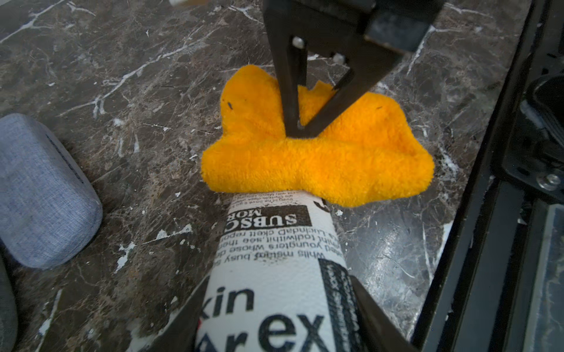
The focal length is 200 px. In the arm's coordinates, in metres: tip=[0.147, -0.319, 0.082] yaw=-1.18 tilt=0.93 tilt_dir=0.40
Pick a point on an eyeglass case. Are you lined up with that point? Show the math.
Eyeglass case: at (275, 244)
Going straight down, the gripper lands at: (280, 287)
Offset right in the image ≈ -0.002 m
Offset up in the image ≈ 0.016 m
Image right, in the arm's axes = (cos(yaw), sin(yaw)) = (cos(-1.18), sin(-1.18)) = (0.381, -0.925)
Image up, in the arm's axes = (-sin(yaw), cos(yaw)) = (0.925, 0.381)
Move = offset right × image right + offset up × image up = -0.002 × (0.381, -0.925) + 0.016 × (0.925, 0.381) = (0.014, 0.008) m
Goal = tip + move = (0.147, -0.319) + (0.014, 0.008) = (0.161, -0.311) m
Length of the move = √(0.014² + 0.008²) = 0.016 m
Lined up (within 0.02 m)? 0.016 < 0.02, so yes
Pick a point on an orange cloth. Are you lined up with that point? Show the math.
Orange cloth: at (320, 165)
Going straight down, the gripper lands at: (280, 287)
Offset right in the image ≈ 0.023 m
Offset up in the image ≈ 0.056 m
Image right, in the arm's axes = (cos(yaw), sin(yaw)) = (cos(-1.18), sin(-1.18)) = (0.381, -0.925)
Image up, in the arm's axes = (-sin(yaw), cos(yaw)) = (0.925, 0.381)
Move = offset right × image right + offset up × image up = 0.023 × (0.381, -0.925) + 0.056 × (0.925, 0.381) = (0.061, 0.000) m
Goal = tip + move = (0.147, -0.319) + (0.061, 0.000) = (0.208, -0.319) m
Length of the move = √(0.061² + 0.000²) = 0.061 m
Lined up (within 0.02 m)? 0.061 ≥ 0.02, so no
